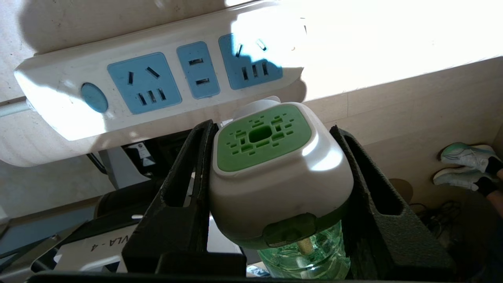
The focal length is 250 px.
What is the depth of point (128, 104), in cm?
16.6
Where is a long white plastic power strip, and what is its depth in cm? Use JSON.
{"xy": [53, 75], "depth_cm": 14.9}
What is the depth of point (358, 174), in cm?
8.6
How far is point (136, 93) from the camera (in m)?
0.163
